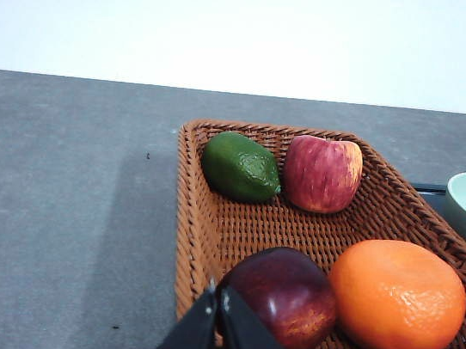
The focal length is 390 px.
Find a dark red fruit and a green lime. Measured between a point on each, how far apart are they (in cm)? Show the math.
Dark red fruit: pixel (281, 297), depth ≈ 19.9 cm
Green lime: pixel (241, 166), depth ≈ 34.8 cm
Gap across the image ≈ 8.3 cm
Depth gap = 34.8 - 19.9 = 14.9 cm
Total distance = sqrt(gap across the image^2 + depth gap^2) = sqrt(8.3^2 + 14.9^2) = 17.1 cm
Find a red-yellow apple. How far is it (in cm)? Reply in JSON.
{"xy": [323, 172], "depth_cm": 33.5}
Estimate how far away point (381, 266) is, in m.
0.227
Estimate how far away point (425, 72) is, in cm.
73.3
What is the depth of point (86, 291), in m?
0.274
